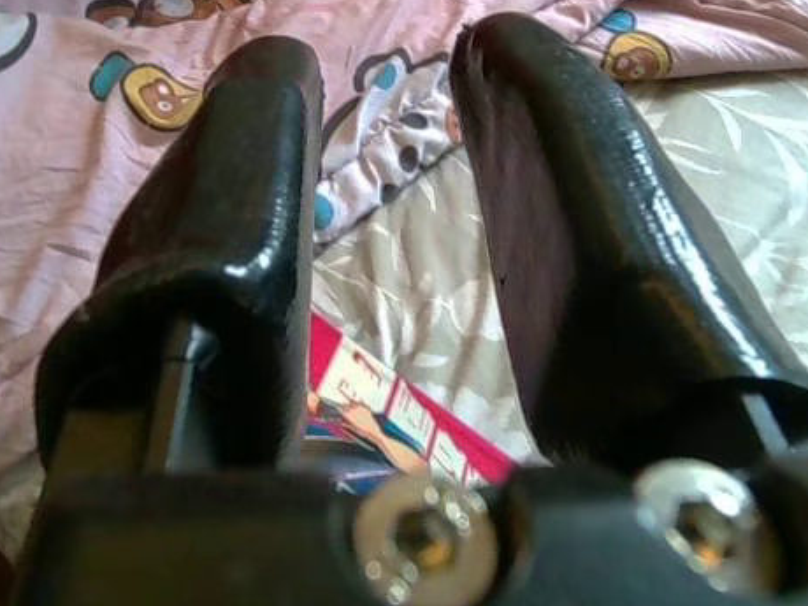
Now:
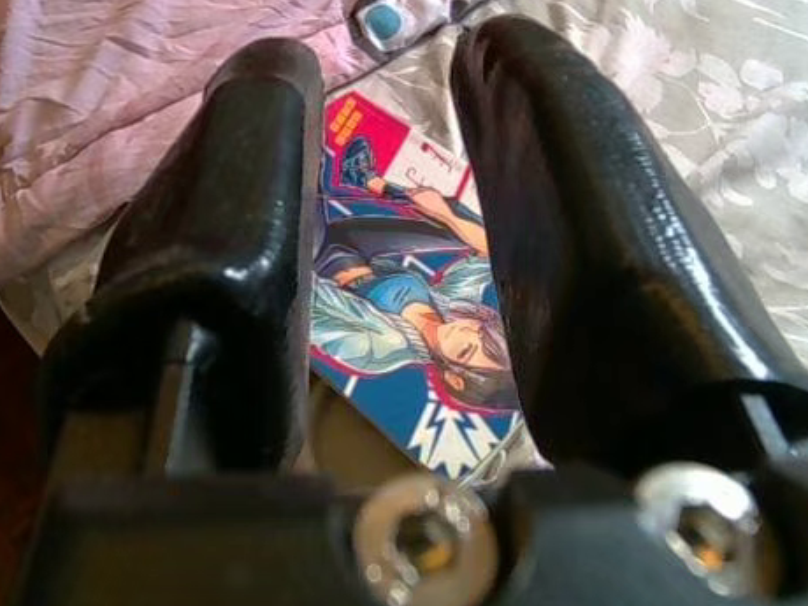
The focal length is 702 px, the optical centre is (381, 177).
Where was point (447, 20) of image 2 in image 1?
[377, 205]
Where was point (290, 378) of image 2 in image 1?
on the gripper
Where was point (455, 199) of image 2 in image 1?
[384, 415]
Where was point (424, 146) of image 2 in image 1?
[355, 355]
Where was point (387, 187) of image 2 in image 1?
[321, 403]
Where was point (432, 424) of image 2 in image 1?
out of view
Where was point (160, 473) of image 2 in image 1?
on the gripper
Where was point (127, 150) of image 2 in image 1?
hidden
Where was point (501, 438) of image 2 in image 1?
out of view
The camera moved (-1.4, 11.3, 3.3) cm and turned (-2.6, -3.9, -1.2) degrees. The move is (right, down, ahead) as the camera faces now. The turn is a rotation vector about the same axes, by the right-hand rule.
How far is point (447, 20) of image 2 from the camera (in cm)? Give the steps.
Match in image 1: (377, 205)
Lens distortion: small
With the camera's turn undone = (377, 205) rotated by (2.6, 3.9, 1.2) degrees = (425, 174)
Shift in y = 174 - 20 = 154 px
Pixels from centre = 174 - 177 = -3 px
Depth = (focal length · move down - pixels from centre · move ahead) / shift = (702 · 11.3 - (-3) · 3.3) / 154 = (7932.6 - (-9.9)) / 154 = 7942.5 / 154 = 51.6 cm
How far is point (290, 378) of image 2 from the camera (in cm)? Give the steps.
Match in image 1: it moves with the camera, so can't triangulate
Estimated depth ≈ 8.4 cm
